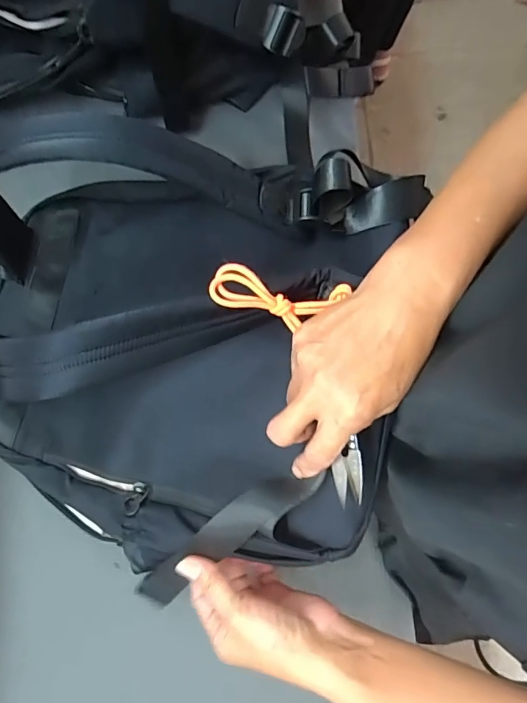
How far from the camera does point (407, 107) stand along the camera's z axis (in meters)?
1.524

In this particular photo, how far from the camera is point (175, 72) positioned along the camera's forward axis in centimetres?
46.3

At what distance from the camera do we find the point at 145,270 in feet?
1.362

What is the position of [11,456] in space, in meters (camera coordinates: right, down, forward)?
(-0.224, 0.094, 0.368)

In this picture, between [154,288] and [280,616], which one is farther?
[154,288]

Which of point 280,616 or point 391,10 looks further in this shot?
point 391,10

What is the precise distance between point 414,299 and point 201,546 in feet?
0.711

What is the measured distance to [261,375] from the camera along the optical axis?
335 millimetres

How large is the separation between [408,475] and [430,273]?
0.409 ft

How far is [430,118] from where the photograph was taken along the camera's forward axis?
1.524 m

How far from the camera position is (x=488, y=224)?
10.86 inches

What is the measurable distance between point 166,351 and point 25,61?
358 mm

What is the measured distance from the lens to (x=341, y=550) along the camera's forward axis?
29.6 cm

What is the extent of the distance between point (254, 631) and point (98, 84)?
21.41 inches

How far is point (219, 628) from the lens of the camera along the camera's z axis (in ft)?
0.966

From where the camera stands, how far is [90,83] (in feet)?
1.611

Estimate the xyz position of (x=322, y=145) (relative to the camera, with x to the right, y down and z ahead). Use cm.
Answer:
(6.4, -23.9, 55.5)

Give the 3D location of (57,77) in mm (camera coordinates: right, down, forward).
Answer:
(-213, -277, 452)

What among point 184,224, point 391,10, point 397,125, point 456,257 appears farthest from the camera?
point 397,125

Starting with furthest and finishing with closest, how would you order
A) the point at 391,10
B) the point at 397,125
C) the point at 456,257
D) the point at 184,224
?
1. the point at 397,125
2. the point at 391,10
3. the point at 184,224
4. the point at 456,257

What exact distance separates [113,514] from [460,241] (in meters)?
0.306

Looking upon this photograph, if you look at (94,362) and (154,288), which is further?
(154,288)

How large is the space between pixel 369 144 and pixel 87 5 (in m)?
1.257
